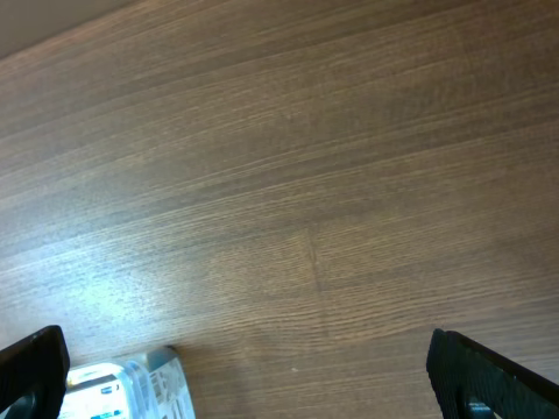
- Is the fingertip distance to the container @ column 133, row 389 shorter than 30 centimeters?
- Yes
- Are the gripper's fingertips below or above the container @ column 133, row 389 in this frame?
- Above
